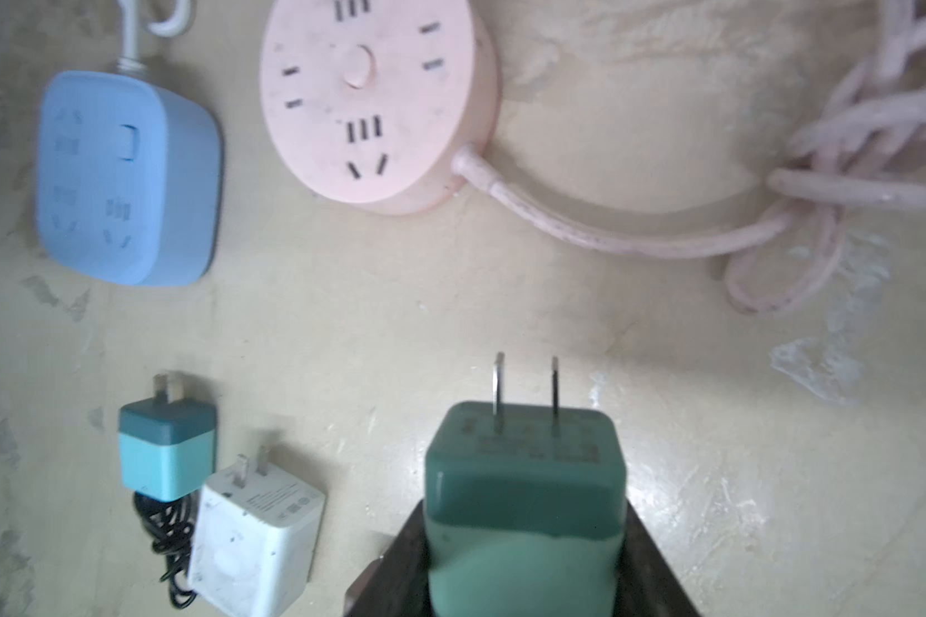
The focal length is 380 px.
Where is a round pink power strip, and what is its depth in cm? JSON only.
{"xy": [379, 80], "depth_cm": 15.0}
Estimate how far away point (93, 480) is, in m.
0.259
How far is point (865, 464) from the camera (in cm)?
14.0
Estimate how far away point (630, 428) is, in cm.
16.2
